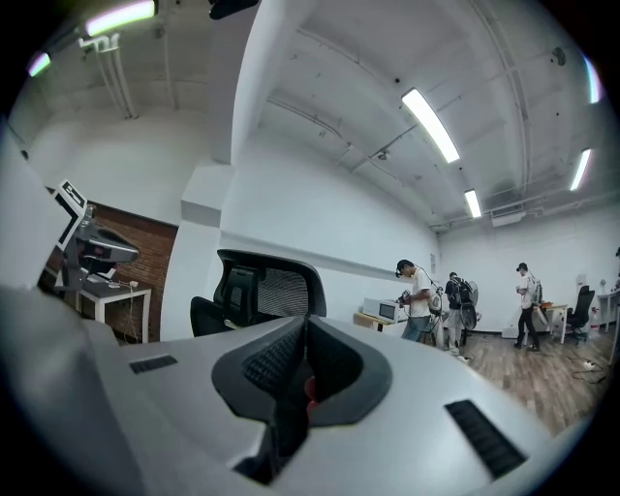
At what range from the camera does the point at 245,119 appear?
3.767ft

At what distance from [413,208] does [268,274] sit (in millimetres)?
4203

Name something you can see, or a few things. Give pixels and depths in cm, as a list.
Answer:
- chair (256,291): 31.2 cm

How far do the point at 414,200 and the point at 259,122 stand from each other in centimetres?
351.9

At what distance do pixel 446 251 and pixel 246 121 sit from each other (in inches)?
241.32

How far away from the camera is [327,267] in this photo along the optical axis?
2120mm

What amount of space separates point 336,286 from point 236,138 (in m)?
2.233

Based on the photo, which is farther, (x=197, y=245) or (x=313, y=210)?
(x=313, y=210)

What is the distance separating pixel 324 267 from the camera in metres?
2.085

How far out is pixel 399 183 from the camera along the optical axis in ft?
8.537

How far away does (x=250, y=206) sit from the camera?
157.4 cm

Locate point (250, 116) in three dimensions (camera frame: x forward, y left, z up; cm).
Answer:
(126.1, 69.1, 145.9)

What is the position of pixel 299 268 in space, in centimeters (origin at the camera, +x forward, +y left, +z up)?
(31.9, 2.6, -5.0)

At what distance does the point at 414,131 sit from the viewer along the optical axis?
1647 millimetres

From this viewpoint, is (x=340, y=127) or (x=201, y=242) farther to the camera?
(x=340, y=127)

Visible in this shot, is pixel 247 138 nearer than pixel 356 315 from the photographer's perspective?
Yes

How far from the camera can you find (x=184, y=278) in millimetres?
1127

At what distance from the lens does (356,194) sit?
8.129ft
